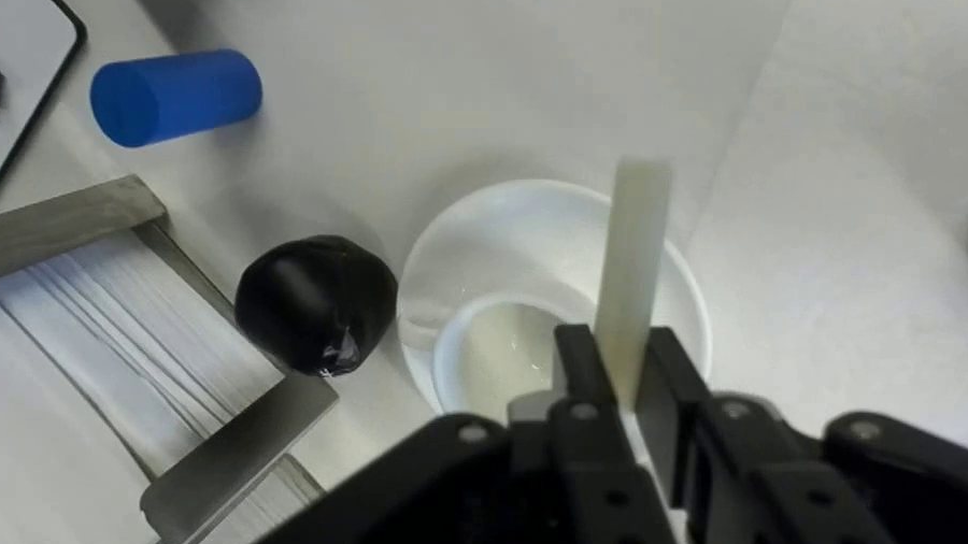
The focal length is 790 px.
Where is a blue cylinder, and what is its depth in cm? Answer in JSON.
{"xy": [164, 98], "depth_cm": 27.6}
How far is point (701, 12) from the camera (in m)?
0.258
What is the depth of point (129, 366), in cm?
31.6
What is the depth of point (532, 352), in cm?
27.4
